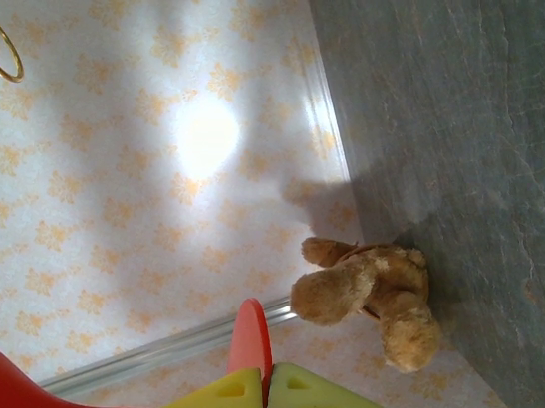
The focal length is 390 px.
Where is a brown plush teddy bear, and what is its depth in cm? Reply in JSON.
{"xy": [379, 281], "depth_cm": 47.4}
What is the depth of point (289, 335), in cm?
72.9
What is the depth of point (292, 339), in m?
0.72
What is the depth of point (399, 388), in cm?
55.6
